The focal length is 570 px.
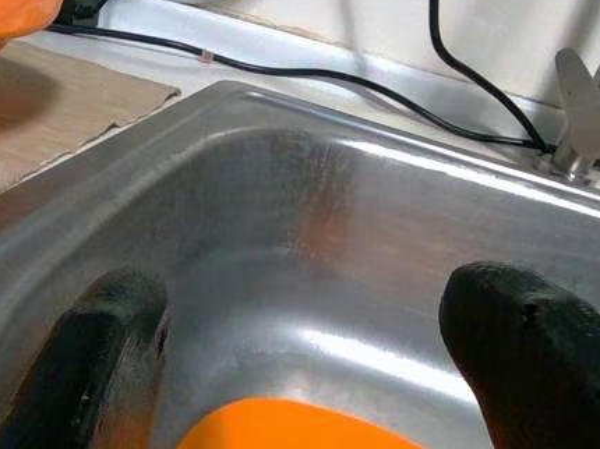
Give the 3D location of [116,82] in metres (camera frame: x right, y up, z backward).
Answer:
(-0.120, 0.092, -0.360)

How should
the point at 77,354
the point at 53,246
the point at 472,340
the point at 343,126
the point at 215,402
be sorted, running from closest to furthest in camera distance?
1. the point at 77,354
2. the point at 472,340
3. the point at 53,246
4. the point at 215,402
5. the point at 343,126

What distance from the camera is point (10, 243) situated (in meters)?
0.177

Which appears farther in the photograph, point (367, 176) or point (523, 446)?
point (367, 176)

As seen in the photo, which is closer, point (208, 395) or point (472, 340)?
point (472, 340)

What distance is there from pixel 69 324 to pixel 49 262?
120 mm

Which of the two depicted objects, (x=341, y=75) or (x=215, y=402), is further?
(x=341, y=75)

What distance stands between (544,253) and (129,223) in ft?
0.954

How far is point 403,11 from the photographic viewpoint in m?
0.460

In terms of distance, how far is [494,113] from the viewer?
0.461m

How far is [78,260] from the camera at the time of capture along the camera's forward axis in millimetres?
202

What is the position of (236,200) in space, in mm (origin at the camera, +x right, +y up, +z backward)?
(-42, 16, -360)

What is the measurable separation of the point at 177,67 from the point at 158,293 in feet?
1.242

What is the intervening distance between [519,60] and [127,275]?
440mm

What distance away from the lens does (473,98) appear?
0.464 m

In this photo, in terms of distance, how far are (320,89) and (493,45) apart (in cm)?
14.0

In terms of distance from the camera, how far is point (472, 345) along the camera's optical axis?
94 mm

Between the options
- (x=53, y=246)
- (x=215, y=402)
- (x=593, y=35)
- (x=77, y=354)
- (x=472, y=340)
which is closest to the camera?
(x=77, y=354)

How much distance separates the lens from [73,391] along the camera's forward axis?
0.062m

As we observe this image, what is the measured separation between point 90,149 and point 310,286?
210 mm

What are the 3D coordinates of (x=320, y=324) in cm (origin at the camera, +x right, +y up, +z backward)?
(1.4, -7.6, -42.8)

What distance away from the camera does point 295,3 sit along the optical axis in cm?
47.2

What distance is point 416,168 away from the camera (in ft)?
1.290
